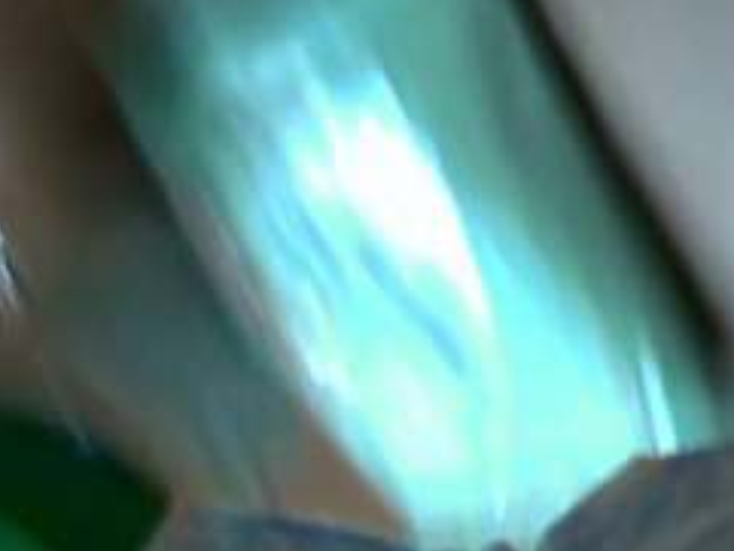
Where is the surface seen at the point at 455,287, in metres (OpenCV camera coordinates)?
(0.015, 0.002, 0.169)

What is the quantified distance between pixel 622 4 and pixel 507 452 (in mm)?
89

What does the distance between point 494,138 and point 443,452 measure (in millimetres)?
75

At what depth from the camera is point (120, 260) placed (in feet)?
0.770

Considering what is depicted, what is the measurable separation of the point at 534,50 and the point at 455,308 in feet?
0.155

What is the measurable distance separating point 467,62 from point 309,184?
0.034 metres

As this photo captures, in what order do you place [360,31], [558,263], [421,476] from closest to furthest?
[360,31], [558,263], [421,476]

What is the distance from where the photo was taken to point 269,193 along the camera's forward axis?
16.5 cm

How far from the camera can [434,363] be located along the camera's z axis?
0.182m

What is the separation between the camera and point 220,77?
0.511 feet

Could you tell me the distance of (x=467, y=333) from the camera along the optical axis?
0.176 metres

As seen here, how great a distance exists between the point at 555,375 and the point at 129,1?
0.332 ft

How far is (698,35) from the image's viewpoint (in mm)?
146

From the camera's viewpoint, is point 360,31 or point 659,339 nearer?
point 360,31

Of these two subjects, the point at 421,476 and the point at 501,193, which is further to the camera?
the point at 421,476

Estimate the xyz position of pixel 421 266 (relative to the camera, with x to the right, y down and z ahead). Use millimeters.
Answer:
(10, -1, 168)

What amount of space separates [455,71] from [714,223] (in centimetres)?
5.6

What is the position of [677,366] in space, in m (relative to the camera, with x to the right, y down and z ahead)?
(0.057, 0.017, 0.177)

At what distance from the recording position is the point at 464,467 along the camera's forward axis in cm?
20.1

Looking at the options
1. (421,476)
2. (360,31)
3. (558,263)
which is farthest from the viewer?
(421,476)

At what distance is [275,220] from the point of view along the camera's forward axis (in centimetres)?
16.9

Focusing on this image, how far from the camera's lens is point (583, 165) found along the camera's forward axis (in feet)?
0.521
